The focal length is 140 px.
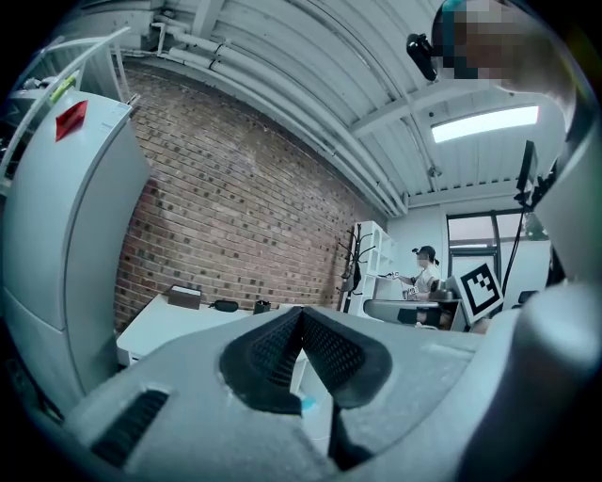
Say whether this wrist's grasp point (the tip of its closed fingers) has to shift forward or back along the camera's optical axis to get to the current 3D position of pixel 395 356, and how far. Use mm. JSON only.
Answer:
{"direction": "back", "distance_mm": 68}

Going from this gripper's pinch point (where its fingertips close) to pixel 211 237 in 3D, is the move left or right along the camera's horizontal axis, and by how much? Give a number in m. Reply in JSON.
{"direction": "left", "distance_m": 0.647}

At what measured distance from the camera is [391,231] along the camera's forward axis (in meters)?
2.595

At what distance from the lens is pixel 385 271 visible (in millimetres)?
1944

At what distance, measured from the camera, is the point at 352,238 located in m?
1.931

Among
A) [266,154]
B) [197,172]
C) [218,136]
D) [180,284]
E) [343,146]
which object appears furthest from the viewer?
[343,146]

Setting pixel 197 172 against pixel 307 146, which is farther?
pixel 307 146

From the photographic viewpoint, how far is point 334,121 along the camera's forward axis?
3.726 feet

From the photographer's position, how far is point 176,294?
64.6cm

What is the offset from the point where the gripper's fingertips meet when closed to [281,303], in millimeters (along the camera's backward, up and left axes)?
(-1107, -557, 190)

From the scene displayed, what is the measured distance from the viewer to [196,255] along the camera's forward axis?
83.6cm

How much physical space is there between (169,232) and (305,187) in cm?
125.6

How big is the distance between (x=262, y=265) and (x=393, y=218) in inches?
109.42

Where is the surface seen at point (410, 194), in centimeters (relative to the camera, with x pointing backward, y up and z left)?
(-241.1, 86.6, -221.7)

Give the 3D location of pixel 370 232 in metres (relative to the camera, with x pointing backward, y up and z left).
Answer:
(-1.642, 0.059, -0.841)

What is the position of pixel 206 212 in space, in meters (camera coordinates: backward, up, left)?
(-0.887, 0.174, 0.673)

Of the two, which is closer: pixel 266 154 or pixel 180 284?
pixel 180 284

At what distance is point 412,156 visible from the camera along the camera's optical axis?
1.633 metres

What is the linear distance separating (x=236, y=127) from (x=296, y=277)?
1.493 meters

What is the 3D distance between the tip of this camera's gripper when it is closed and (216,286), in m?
1.055

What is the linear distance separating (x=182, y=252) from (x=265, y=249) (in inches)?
24.40

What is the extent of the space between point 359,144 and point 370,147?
498 millimetres

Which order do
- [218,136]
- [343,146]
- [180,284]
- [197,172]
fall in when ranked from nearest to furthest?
[180,284], [197,172], [218,136], [343,146]

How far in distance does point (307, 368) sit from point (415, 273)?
2.363 metres

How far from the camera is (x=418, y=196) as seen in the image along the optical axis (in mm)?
2326

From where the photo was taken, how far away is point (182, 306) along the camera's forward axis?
0.660 meters

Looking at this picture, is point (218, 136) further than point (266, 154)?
No
